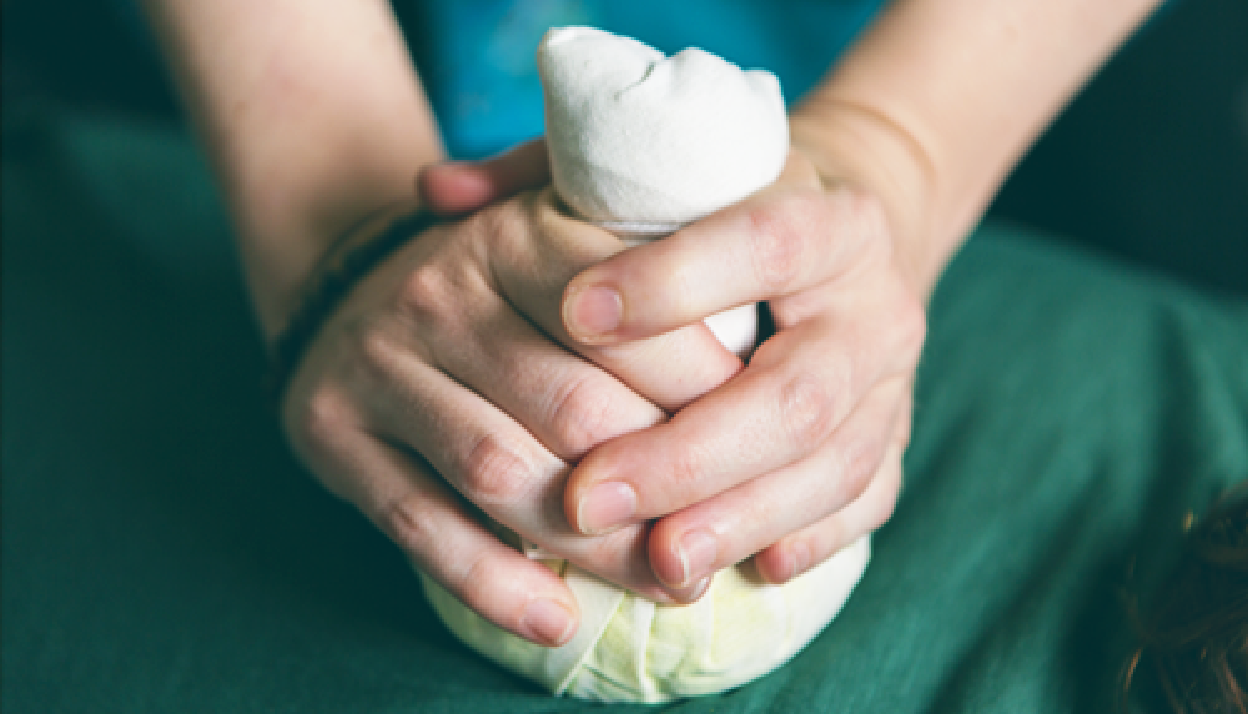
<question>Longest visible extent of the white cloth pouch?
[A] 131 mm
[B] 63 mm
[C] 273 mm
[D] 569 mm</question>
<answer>[A] 131 mm</answer>
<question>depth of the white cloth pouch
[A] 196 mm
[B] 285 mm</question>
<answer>[A] 196 mm</answer>
